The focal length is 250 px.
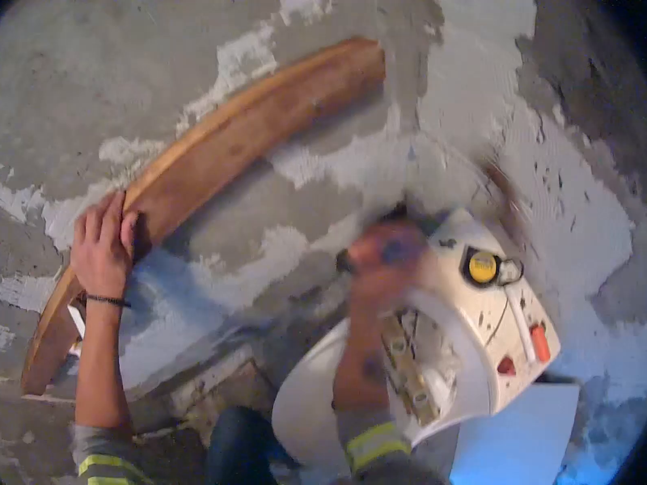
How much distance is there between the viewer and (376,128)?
50.3cm

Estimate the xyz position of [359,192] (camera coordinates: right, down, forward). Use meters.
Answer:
(0.099, -0.135, 0.664)

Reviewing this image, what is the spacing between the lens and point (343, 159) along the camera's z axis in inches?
20.37

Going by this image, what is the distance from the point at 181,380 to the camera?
89.2cm

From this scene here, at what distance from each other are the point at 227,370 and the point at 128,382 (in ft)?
1.561

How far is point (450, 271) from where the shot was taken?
449mm

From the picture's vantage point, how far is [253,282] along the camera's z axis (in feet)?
2.220

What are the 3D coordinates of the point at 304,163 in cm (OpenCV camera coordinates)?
(-3.4, -15.0, 45.4)

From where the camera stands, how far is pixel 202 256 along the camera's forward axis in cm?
46.1

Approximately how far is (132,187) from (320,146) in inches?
12.98

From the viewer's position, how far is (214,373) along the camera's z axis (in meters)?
0.973

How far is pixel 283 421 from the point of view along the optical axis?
535 millimetres

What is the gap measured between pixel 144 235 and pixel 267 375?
3.096 ft

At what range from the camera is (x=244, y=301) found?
0.712 metres

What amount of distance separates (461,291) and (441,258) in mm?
80

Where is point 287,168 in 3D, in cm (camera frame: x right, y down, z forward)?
(-6.3, -13.4, 43.4)

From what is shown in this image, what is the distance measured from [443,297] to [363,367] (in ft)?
0.707
